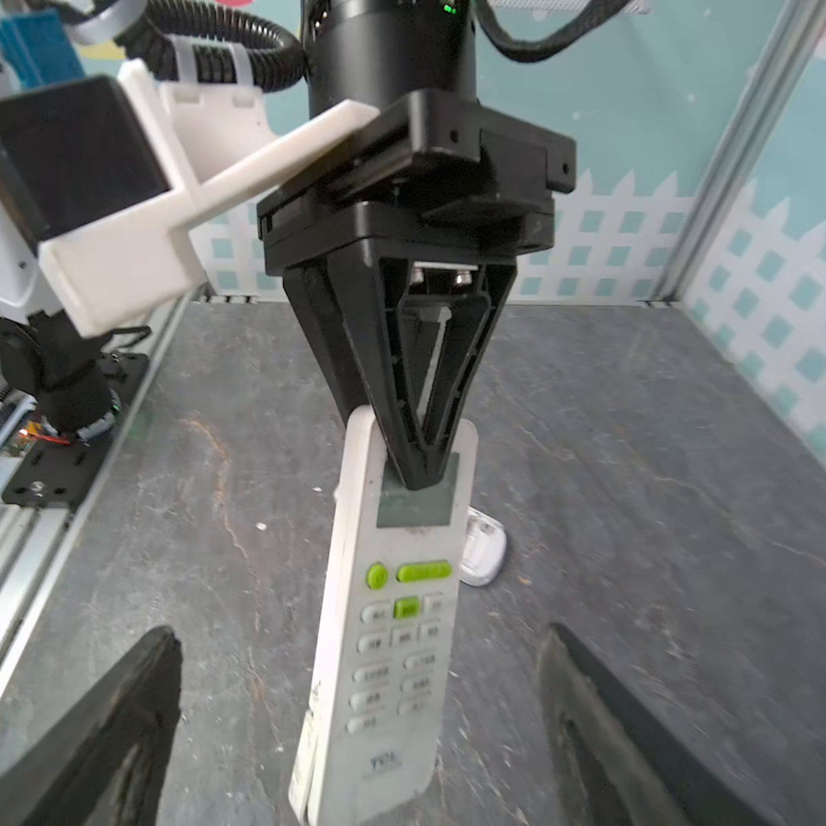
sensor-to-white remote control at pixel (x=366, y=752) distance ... 164 mm
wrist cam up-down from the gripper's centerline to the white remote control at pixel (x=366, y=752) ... down: 93 mm
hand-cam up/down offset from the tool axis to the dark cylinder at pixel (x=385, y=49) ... up: 111 mm
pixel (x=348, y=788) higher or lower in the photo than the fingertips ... lower
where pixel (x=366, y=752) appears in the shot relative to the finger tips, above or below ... below
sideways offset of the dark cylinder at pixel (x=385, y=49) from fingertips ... right: 10 mm
